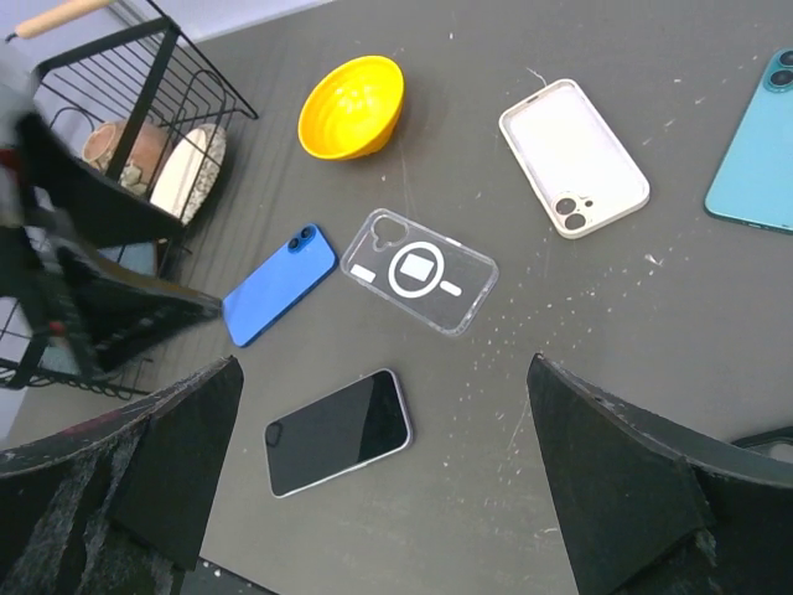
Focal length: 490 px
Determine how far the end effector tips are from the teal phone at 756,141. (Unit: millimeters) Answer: Looks like 363 millimeters.
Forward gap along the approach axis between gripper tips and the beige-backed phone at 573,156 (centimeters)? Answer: Around 28.3 centimeters forward.
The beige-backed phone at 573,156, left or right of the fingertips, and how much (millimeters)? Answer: Something like 157 millimeters to the right.
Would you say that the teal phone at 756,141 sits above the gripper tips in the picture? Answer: Yes.
